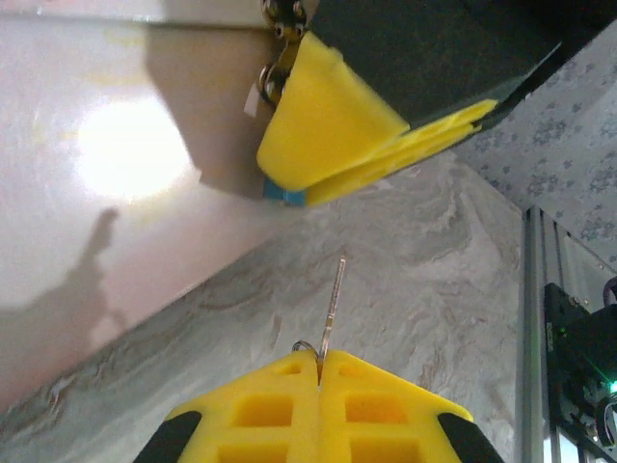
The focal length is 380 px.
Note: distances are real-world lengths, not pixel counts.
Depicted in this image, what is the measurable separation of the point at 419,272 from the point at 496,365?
0.103 meters

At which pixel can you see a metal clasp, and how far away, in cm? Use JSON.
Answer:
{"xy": [282, 60], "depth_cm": 11.8}

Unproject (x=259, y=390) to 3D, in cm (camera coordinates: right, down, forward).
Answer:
(-1.0, 3.0, 7.1)

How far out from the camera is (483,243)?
1.503 feet

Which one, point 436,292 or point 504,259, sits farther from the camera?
point 504,259

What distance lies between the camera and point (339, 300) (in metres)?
0.285

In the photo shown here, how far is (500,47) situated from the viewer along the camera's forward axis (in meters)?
0.091

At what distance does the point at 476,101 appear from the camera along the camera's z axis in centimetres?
9.3

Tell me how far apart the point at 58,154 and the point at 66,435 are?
0.141 meters

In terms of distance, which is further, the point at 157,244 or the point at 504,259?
the point at 504,259

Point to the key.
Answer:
[334, 299]

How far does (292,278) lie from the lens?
27.6 centimetres

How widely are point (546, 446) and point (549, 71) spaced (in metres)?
0.313

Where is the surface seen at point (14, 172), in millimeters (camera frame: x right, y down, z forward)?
(-59, -12, 74)

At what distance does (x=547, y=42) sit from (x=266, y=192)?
0.273 ft

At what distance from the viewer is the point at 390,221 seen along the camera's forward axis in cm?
38.6

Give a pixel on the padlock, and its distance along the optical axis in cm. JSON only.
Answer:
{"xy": [286, 196], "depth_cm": 11.4}

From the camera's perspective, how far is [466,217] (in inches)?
18.77

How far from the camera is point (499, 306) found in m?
0.392

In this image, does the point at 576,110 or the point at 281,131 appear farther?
the point at 576,110
